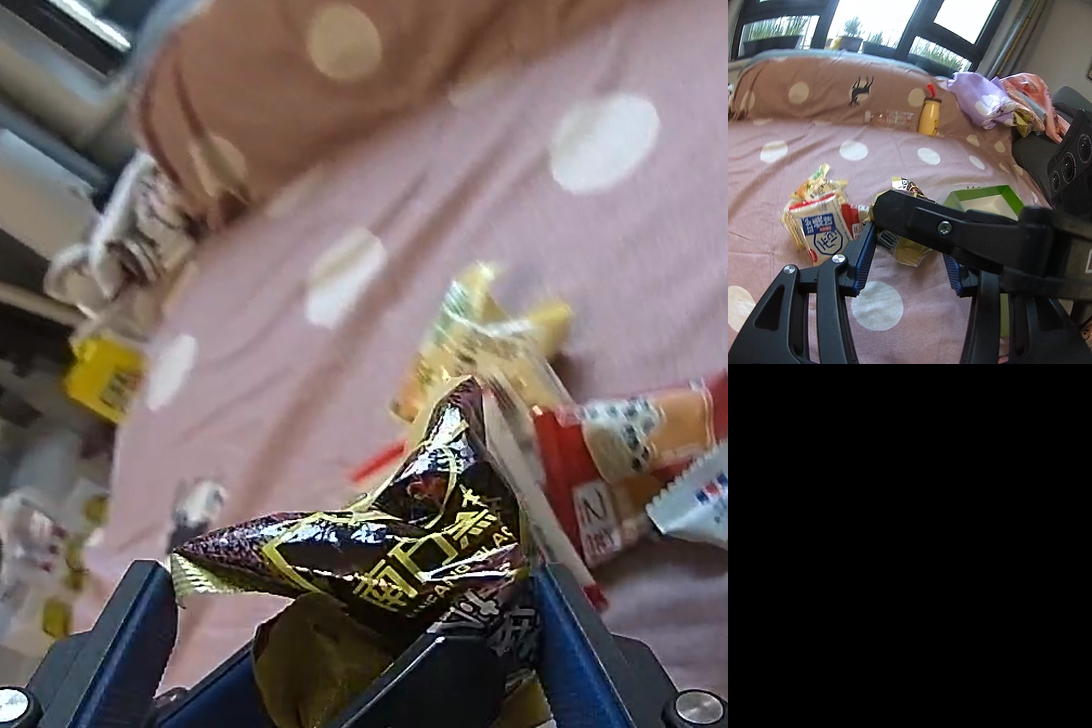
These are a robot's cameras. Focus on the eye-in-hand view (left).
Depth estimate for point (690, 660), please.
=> Its depth is about 18.2 cm.
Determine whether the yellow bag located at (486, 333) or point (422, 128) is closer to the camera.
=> The yellow bag located at (486, 333) is in front.
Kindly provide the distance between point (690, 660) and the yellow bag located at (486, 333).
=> About 15.6 cm, straight-line.
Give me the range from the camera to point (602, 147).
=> The camera is 33.1 cm from point (602, 147).
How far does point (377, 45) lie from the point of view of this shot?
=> It's 51.6 cm away.
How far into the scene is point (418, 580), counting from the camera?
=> Around 10.3 cm.
